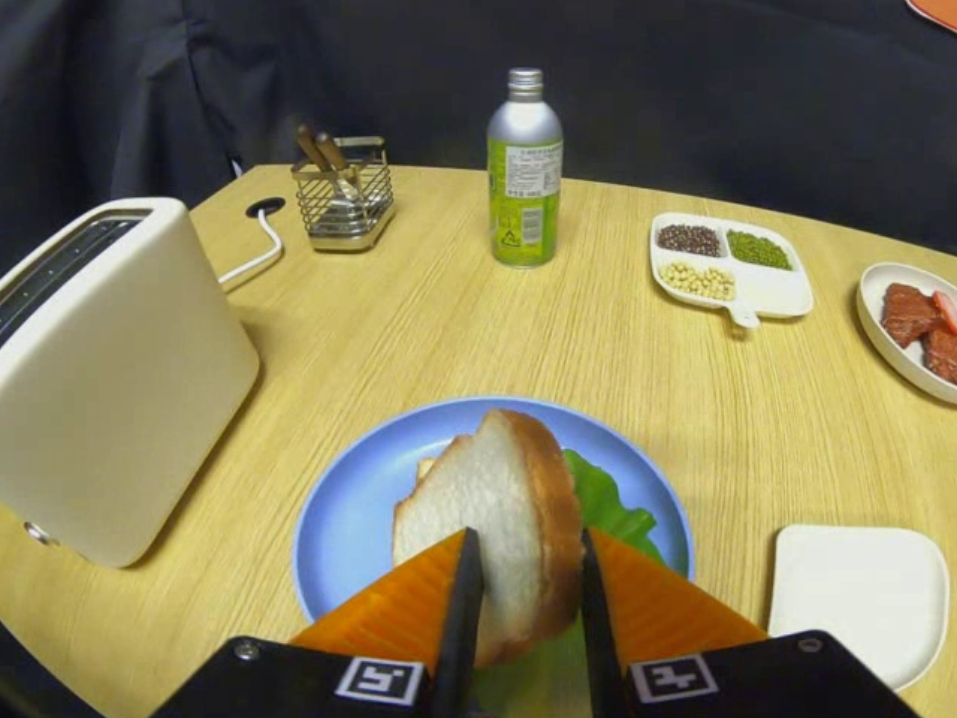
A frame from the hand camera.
Prompt: Locate the leafy greens with one point. It may not be in the frame, in which case answer 'not visible'.
Response: <615, 506>

Prompt: Find a blue plate. Give the pixel, then the depth in cm. It may not be in the frame, in which case answer 'not visible'.
Response: <346, 528>, 23 centimetres

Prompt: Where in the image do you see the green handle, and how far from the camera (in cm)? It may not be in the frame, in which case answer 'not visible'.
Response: not visible

Prompt: Point to the bottle. It may not be in the frame, in which case answer 'not visible'.
Response: <524, 171>

